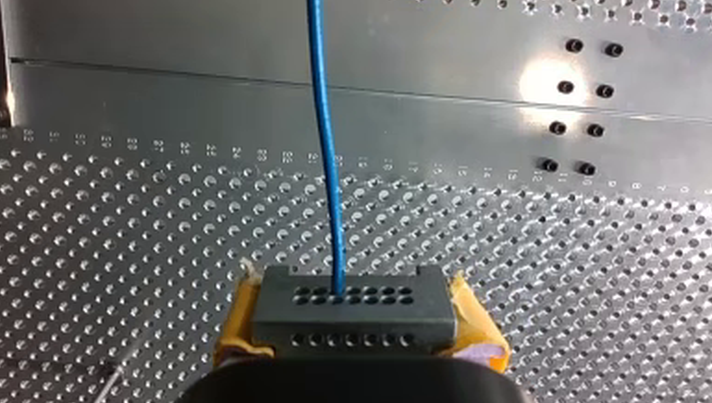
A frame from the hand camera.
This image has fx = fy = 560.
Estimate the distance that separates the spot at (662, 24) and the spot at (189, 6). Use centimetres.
34.6 cm.

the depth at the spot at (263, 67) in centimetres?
41.9 cm.

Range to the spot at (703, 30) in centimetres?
42.1 cm.

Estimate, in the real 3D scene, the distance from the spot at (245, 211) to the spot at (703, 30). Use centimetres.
37.3 cm.

